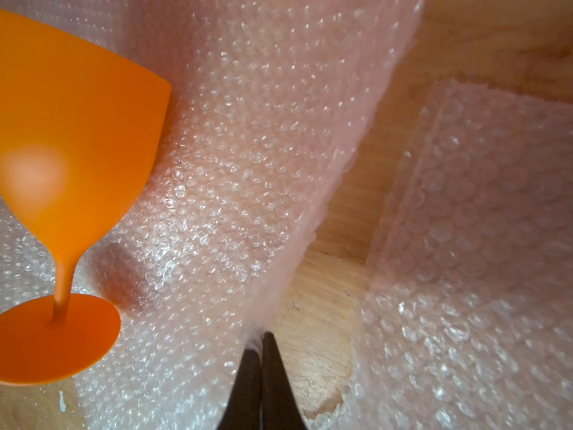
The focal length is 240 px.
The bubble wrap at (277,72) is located 12.6cm from the end effector's fingertips.
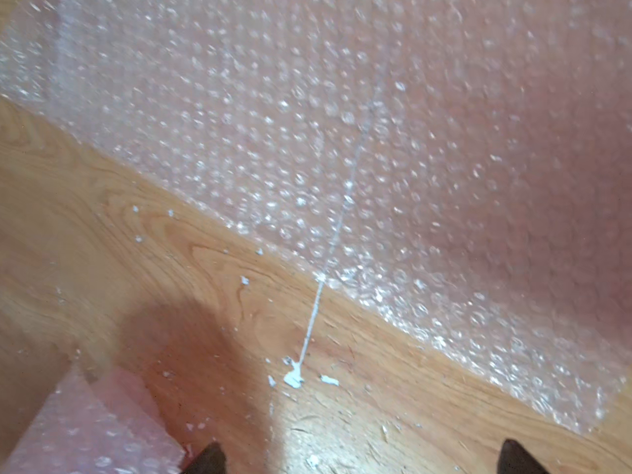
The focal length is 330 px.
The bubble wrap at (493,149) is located 13.7cm from the end effector's fingertips.
